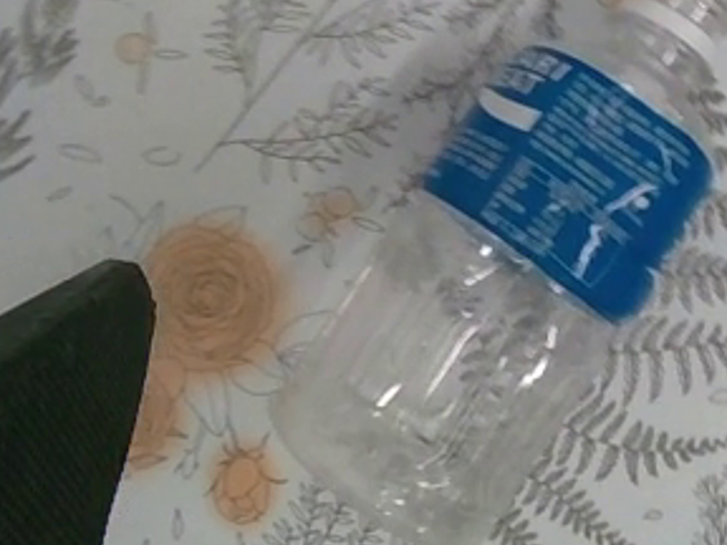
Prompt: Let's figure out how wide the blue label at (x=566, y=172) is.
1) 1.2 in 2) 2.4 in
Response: 2) 2.4 in

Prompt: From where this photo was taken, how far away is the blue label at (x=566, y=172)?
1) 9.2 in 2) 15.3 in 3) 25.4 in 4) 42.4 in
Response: 1) 9.2 in

